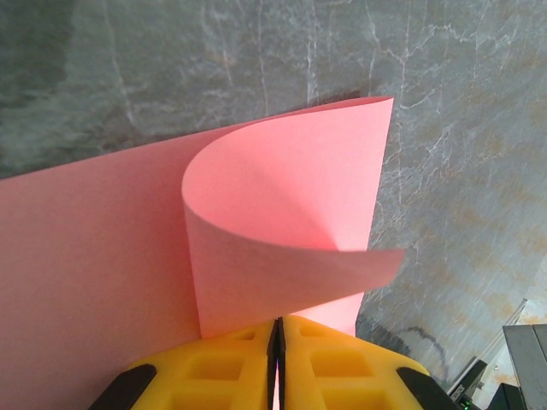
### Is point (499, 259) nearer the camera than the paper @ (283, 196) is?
Nope.

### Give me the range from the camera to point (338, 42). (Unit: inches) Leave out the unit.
2.8

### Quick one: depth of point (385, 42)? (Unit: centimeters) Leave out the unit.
8.0

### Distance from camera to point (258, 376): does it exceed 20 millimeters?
Yep.

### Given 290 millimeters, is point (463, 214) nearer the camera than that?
Yep.

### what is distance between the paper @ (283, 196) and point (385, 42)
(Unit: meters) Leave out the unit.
0.045

